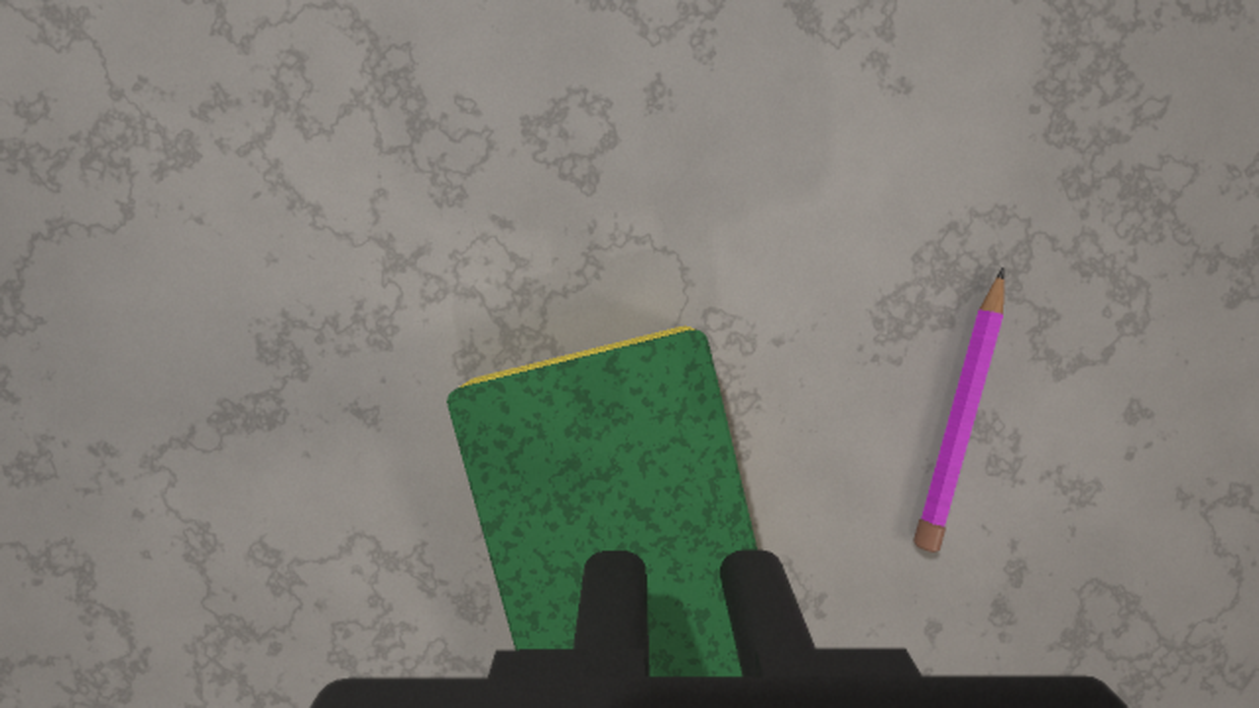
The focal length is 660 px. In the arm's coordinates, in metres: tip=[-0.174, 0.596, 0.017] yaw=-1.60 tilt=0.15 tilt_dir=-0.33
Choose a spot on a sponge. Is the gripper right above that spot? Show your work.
Sponge: pixel (610, 486)
Where the gripper would land: (668, 519)
Error right in the picture: about -0.015 m
Error up in the picture: about 0.010 m
Picture right, in the arm's axes = (cos(yaw), sin(yaw)) = (cos(-1.60), sin(-1.60)) = (-0.029, -1.000)
Picture up, in the arm's axes = (-sin(yaw), cos(yaw)) = (1.000, -0.029)
Move = error right * picture right + error up * picture up = -0.015 * (-0.029, -1.000) + 0.010 * (1.000, -0.029) = (0.010, 0.015) m
Target = tip + move = (-0.174, 0.596) + (0.010, 0.015) = (-0.164, 0.611) m
Distance to move = sqrt(0.010^2 + 0.015^2) = 0.018 m
Lined up (within 0.02 m)? 0.018 < 0.02, so yes
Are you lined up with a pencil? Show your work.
Pencil: pixel (960, 419)
Where the gripper would land: (668, 519)
Error right in the picture: about 0.089 m
Error up in the picture: about 0.022 m
Picture right, in the arm's axes = (cos(yaw), sin(yaw)) = (cos(-1.60), sin(-1.60)) = (-0.029, -1.000)
Picture up, in the arm's axes = (-sin(yaw), cos(yaw)) = (1.000, -0.029)
Move = error right * picture right + error up * picture up = 0.089 * (-0.029, -1.000) + 0.022 * (1.000, -0.029) = (0.019, -0.090) m
Target = tip + move = (-0.174, 0.596) + (0.019, -0.090) = (-0.155, 0.506) m
Distance to move = sqrt(0.019^2 + (-0.090)^2) = 0.092 m
Lined up (within 0.02 m)? 0.092 >= 0.02, so no
